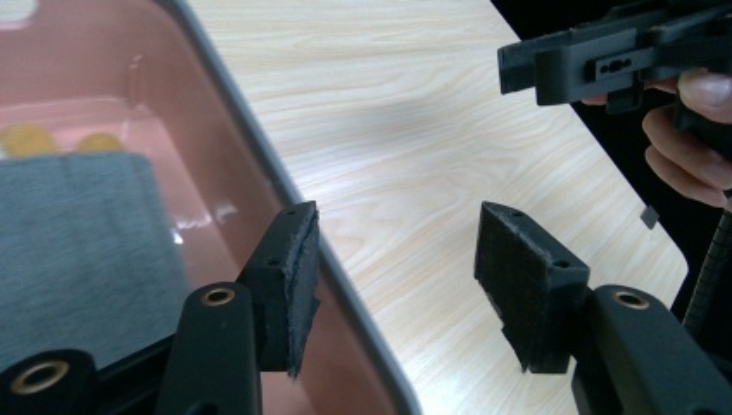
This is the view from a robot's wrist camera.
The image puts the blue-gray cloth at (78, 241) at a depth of 0.137 m.
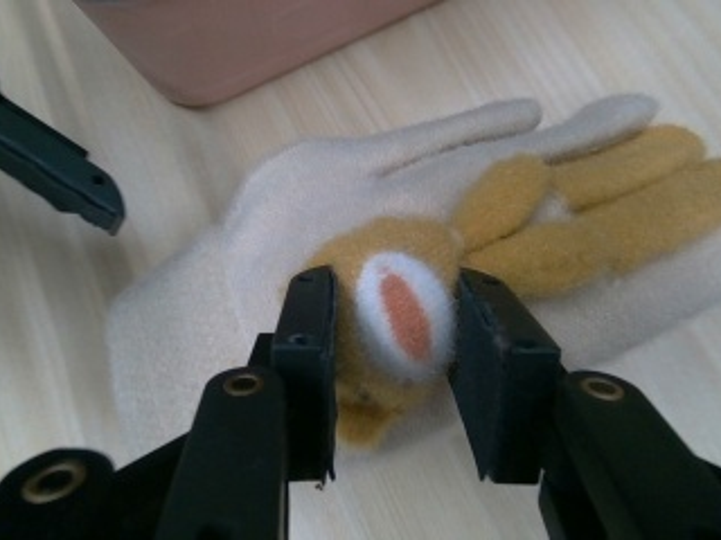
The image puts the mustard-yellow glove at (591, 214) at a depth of 0.105 m.
